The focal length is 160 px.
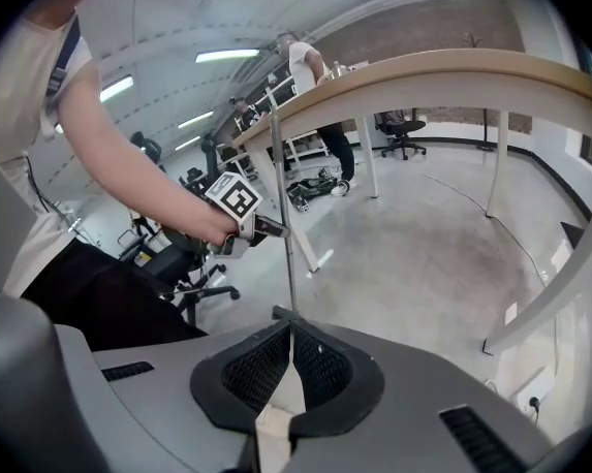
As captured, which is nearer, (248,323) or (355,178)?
(248,323)

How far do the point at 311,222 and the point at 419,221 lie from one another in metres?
0.787

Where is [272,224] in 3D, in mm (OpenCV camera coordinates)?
(-50, -25, 324)

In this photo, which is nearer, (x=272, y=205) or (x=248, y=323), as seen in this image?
(x=248, y=323)

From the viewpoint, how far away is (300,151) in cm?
379.9

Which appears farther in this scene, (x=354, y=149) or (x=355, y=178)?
(x=354, y=149)

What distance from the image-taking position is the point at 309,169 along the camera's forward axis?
2.701m

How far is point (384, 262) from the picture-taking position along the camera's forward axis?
74.0 cm

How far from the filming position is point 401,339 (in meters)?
0.451

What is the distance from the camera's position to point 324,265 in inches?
34.39

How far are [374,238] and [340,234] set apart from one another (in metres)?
0.224

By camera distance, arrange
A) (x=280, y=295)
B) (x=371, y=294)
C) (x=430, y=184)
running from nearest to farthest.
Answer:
1. (x=371, y=294)
2. (x=280, y=295)
3. (x=430, y=184)

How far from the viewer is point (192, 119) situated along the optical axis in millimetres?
3431

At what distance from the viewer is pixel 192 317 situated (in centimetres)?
78.7

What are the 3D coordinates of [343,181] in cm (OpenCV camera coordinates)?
(46.9, -54.7, 147.6)

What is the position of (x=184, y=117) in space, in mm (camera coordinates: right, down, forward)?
(-3197, -3544, 3342)

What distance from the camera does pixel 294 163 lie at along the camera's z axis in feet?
11.981

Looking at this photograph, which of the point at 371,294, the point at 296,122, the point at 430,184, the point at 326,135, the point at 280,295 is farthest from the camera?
the point at 326,135

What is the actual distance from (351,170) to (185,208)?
1605 millimetres

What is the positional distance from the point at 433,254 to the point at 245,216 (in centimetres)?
89.2

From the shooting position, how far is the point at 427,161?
57.92 inches

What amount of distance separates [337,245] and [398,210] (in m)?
0.536

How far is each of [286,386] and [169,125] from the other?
5.954 m
